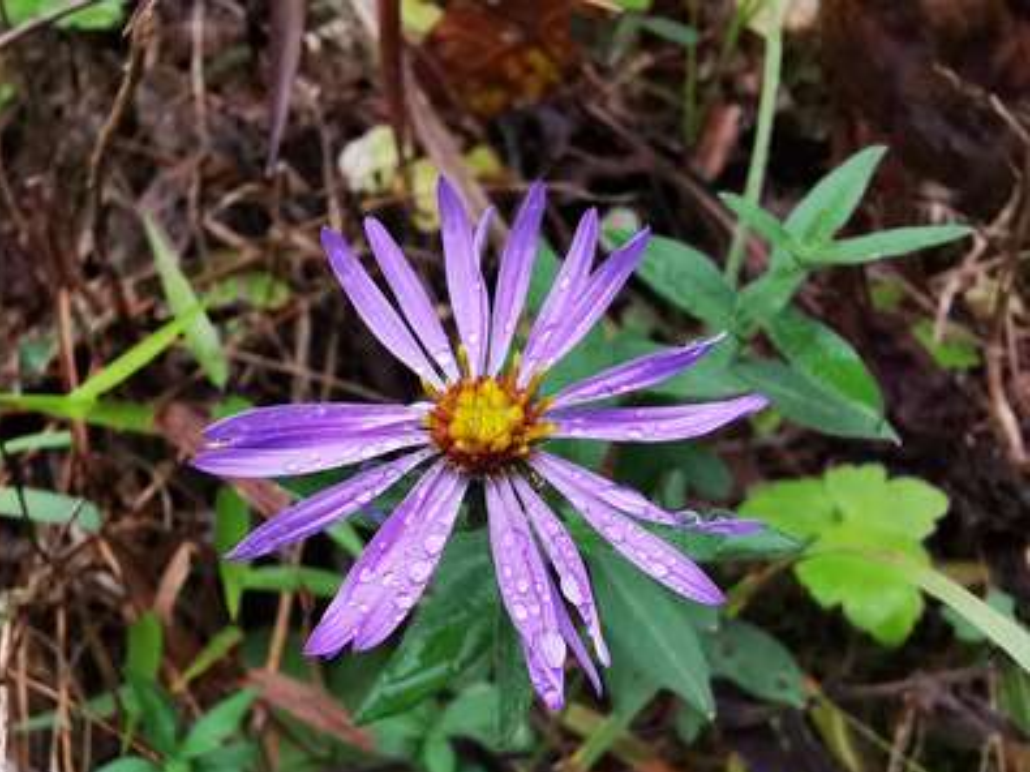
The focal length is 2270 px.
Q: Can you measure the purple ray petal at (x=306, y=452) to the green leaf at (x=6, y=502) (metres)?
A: 0.045 m.
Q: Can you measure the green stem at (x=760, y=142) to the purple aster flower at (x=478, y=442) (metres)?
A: 0.045 m.
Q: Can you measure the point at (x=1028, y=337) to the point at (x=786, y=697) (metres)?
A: 0.049 m.
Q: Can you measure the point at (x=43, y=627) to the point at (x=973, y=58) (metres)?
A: 0.099 m.
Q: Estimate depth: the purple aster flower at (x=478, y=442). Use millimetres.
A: 161 mm.
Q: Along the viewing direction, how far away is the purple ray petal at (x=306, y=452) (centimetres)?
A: 15.6 cm.
